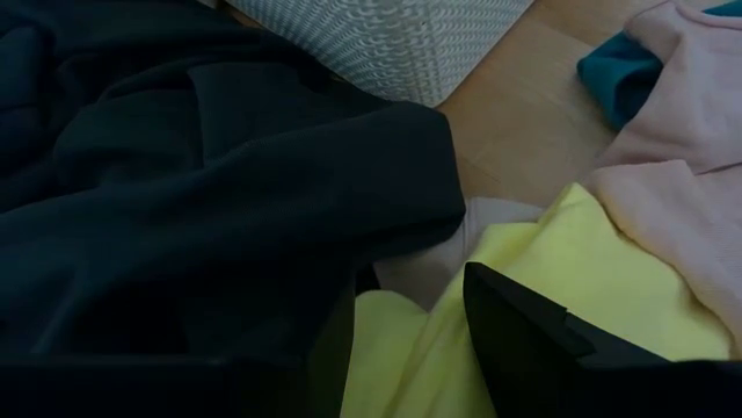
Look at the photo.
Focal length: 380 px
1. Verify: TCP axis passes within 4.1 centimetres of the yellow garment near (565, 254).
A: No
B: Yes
A
